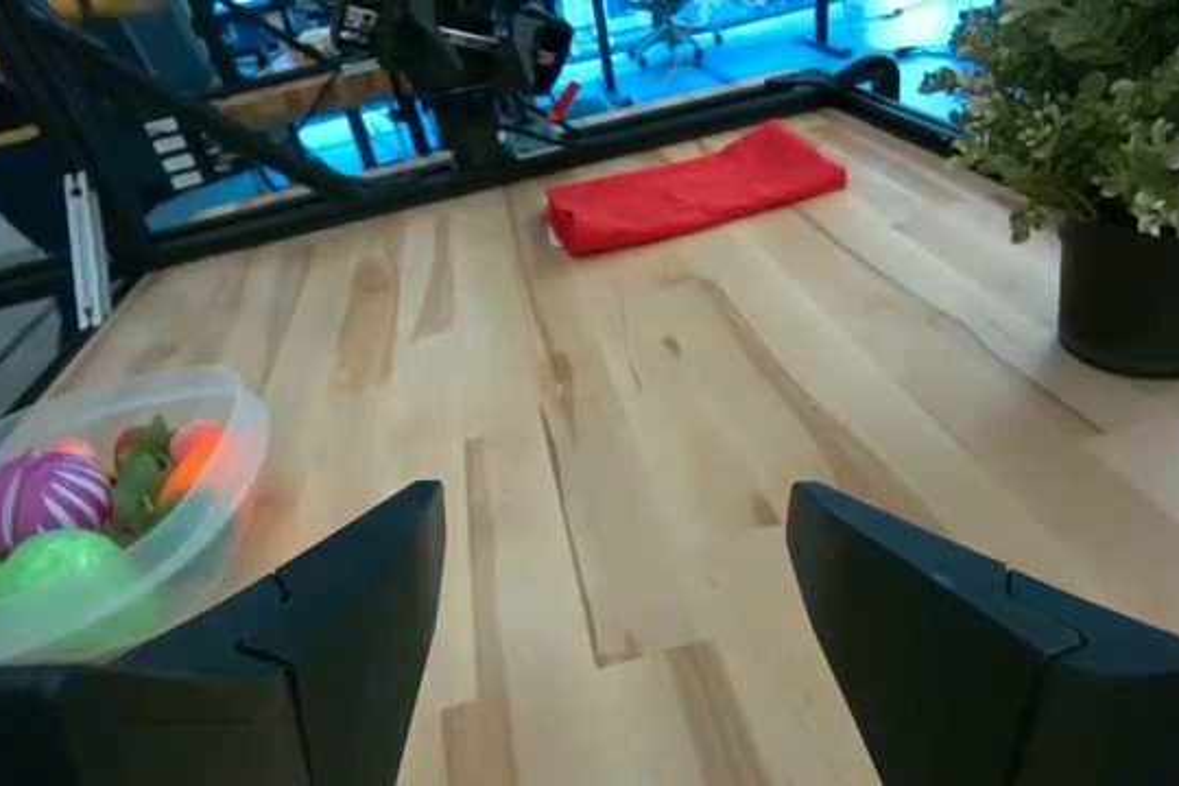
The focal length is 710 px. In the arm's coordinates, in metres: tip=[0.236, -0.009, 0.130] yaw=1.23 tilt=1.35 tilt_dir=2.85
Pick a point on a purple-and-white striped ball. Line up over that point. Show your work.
Purple-and-white striped ball: pixel (44, 492)
Where the gripper would land: below the image
Error right in the image ≈ -0.272 m
Error up in the image ≈ 0.158 m
Image right, in the arm's axes = (cos(yaw), sin(yaw)) = (cos(1.23), sin(1.23)) = (0.334, 0.942)
Image up, in the arm's axes = (-sin(yaw), cos(yaw)) = (-0.942, 0.334)
Move = error right · image right + error up · image up = -0.272 · (0.334, 0.942) + 0.158 · (-0.942, 0.334) = (-0.240, -0.203) m
Goal = tip + move = (0.236, -0.009) + (-0.240, -0.203) = (-0.004, -0.212) m
Length of the move = √((-0.240)² + (-0.203)²) = 0.314 m
Already lined up (within 0.02 m)? 0.314 ≥ 0.02, so no
